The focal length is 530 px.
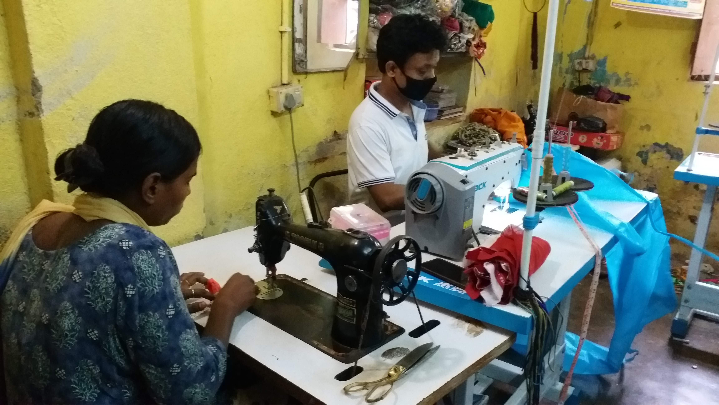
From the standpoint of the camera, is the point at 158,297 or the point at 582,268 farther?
the point at 582,268

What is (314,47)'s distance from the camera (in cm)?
206

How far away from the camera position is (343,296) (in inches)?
43.1

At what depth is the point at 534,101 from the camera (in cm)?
380

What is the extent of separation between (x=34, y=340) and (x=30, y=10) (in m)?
0.77

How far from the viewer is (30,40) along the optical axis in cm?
125

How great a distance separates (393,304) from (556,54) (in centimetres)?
315

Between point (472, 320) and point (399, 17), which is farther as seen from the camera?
point (399, 17)

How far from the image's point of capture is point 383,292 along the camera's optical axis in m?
1.11

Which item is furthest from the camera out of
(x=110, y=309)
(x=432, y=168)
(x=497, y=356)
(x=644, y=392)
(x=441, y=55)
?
(x=441, y=55)

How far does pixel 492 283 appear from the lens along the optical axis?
119 cm

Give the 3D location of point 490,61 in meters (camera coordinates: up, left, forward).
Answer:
(0.89, -0.83, 3.32)

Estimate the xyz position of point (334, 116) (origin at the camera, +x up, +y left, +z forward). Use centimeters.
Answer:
(37, 11, 226)

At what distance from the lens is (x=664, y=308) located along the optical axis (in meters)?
2.17

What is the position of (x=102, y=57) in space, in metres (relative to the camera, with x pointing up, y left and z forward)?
(0.38, 0.68, 1.39)

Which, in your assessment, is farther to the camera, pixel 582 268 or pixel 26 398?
pixel 582 268

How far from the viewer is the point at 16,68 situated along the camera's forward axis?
1.31 metres

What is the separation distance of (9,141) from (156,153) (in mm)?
659

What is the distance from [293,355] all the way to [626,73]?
3.28 metres

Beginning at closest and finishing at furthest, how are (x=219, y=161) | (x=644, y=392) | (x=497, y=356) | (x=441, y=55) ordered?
(x=497, y=356)
(x=219, y=161)
(x=644, y=392)
(x=441, y=55)

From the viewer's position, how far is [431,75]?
78.5 inches

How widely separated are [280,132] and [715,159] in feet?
6.63

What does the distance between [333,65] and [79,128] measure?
1.06 meters
